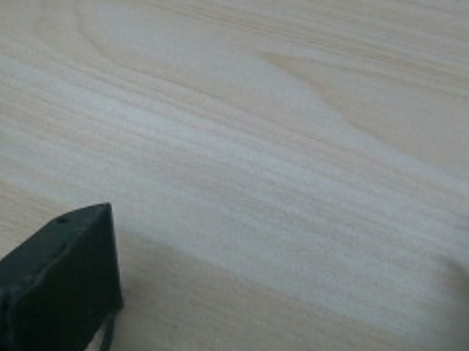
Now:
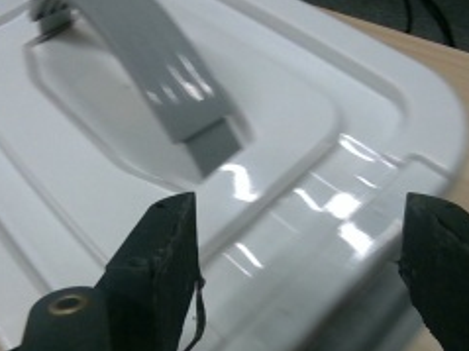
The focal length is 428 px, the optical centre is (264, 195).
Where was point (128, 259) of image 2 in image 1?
on the gripper
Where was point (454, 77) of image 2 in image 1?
out of view
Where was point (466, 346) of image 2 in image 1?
on the gripper
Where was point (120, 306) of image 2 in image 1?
on the gripper
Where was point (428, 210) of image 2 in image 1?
on the gripper
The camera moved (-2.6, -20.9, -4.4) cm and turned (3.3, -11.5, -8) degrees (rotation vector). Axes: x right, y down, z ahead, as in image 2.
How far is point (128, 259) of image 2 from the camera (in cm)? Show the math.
Same point in image 1: it moves with the camera, so can't triangulate
Depth: about 7.0 cm
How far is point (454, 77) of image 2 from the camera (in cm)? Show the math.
Same point in image 1: out of view, so can't triangulate
Depth: about 33.9 cm
